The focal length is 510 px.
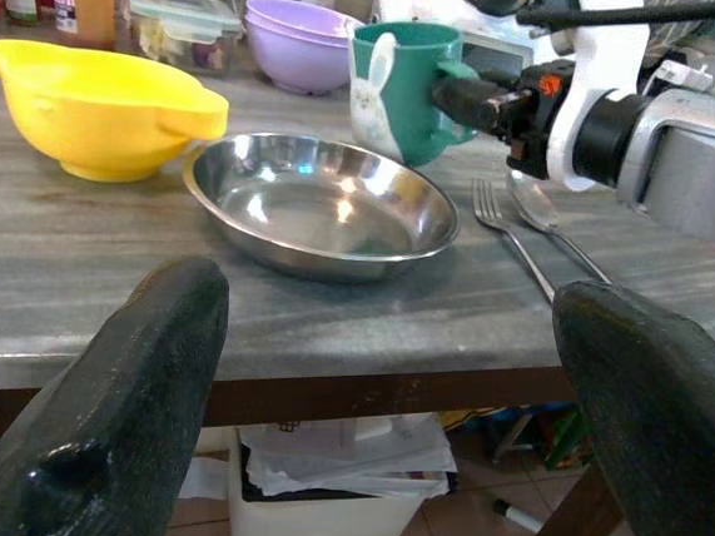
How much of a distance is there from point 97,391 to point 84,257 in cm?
21.2

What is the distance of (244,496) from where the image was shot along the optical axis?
2.237 ft

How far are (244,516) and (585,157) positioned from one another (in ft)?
2.26

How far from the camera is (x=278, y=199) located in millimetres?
321

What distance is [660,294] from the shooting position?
0.35 meters

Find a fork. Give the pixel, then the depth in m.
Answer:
[515, 242], 0.362 m

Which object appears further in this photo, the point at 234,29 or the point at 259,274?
the point at 234,29

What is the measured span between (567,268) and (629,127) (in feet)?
0.46

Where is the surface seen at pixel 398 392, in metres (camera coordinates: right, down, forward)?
(0.021, 0.064, 0.263)

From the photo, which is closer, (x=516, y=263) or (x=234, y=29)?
(x=516, y=263)

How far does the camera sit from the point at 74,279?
0.759 ft

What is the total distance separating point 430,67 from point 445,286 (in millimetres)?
143

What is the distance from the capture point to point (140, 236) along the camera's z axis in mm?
270

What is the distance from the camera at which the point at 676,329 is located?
74mm

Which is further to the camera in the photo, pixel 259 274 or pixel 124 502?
pixel 259 274

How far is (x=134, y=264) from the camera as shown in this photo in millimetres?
249

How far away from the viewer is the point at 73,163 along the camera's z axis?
0.942ft

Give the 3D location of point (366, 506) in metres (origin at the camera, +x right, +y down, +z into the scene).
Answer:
(0.013, 0.359, 0.773)
